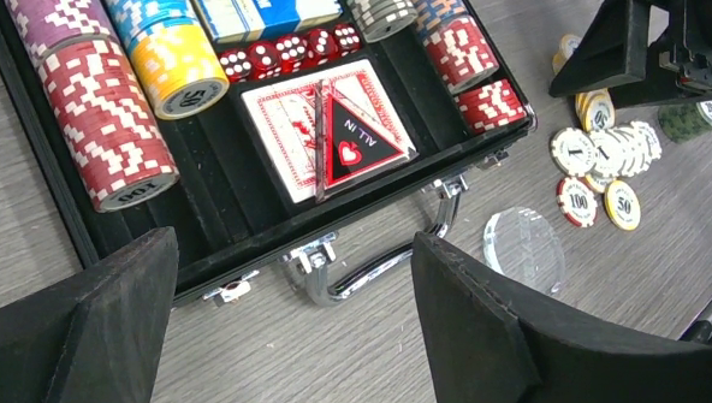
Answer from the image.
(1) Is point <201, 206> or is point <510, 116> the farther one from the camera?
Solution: Point <510, 116>
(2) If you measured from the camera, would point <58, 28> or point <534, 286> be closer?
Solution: Point <58, 28>
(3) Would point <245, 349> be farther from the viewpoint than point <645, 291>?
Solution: No
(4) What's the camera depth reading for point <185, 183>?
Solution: Approx. 25cm
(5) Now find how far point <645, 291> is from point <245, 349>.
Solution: Approx. 32cm
